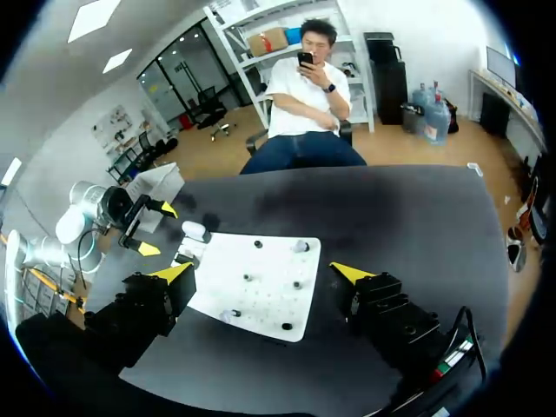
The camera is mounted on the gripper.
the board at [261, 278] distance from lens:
26.5 centimetres.
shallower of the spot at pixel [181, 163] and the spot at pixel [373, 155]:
The spot at pixel [373, 155].
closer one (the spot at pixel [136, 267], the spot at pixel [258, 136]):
The spot at pixel [136, 267].
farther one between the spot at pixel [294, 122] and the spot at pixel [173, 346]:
The spot at pixel [294, 122].
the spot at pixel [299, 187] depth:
37.4 centimetres.
